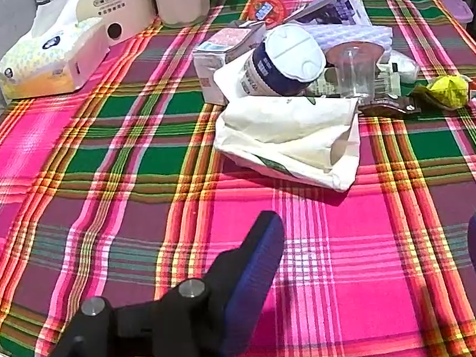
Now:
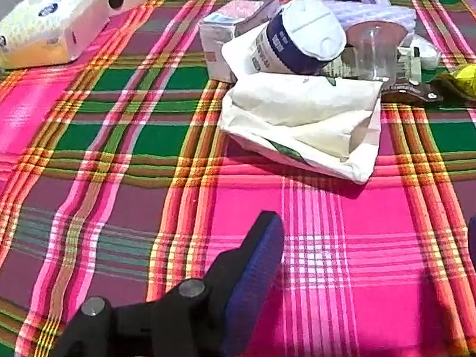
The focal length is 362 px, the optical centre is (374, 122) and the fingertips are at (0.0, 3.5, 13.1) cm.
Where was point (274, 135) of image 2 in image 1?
[263, 151]
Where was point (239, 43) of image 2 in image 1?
[230, 69]
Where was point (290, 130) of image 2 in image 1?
[278, 146]
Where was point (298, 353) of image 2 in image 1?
[287, 342]
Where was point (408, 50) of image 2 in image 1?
[386, 66]
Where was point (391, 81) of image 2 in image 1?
[370, 97]
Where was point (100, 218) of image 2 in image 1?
[111, 231]
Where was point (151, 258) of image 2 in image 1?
[157, 264]
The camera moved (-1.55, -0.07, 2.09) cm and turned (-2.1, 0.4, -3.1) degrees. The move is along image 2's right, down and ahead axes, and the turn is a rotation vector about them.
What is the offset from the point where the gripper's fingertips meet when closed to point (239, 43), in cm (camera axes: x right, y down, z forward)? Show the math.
Same point in image 1: (230, 69)
Lens distortion: too large to triangulate
Depth: about 23.8 cm
Right of the camera: about -9.4 cm
Down from the camera: about -5.6 cm
From the fingertips = (right, down, depth) - fingertips = (-9.4, -5.6, 23.8) - (0.0, 3.5, 13.1) = (-9.4, -9.1, 10.7) cm
Would closing now pinch that exact spot? no
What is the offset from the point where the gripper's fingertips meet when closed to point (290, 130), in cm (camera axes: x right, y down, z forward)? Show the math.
Same point in image 1: (278, 146)
Lens distortion: too large to triangulate
Depth: about 20.3 cm
Right of the camera = (x - centre x) * depth / focal length = (290 - 374) * 20.3 / 362 = -4.7 cm
Down from the camera = (y - centre y) * depth / focal length = (130 - 122) * 20.3 / 362 = 0.4 cm
From the fingertips = (right, down, depth) - fingertips = (-4.7, 0.4, 20.3) - (0.0, 3.5, 13.1) = (-4.7, -3.1, 7.2) cm
Would closing now pinch that exact spot? no
